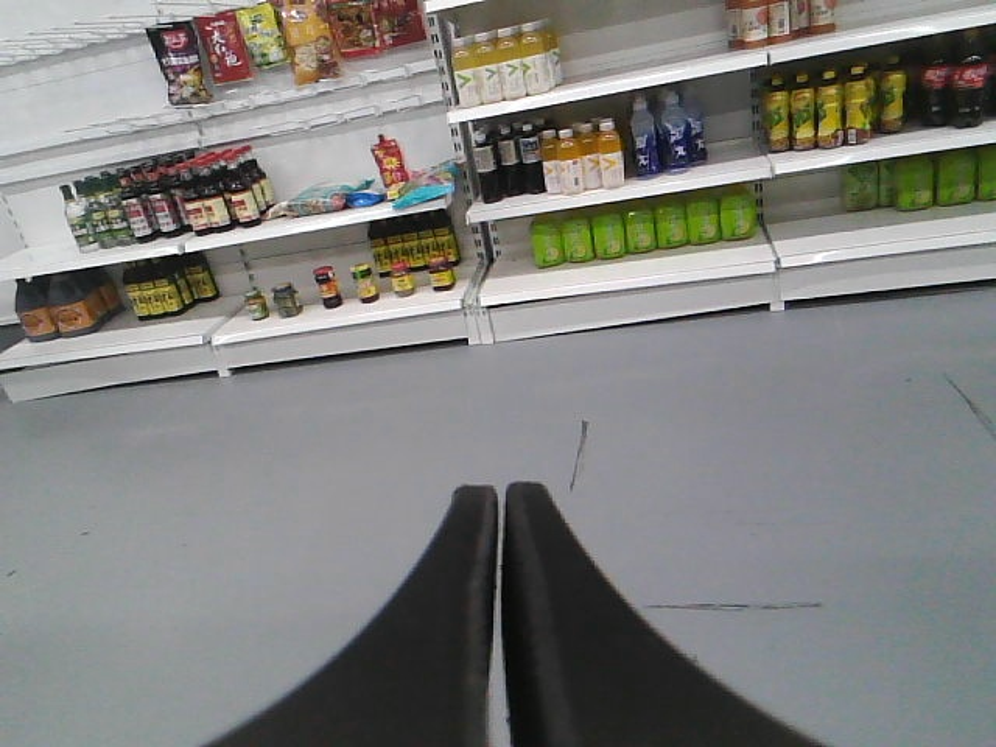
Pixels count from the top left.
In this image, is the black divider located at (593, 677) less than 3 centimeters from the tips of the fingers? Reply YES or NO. NO.
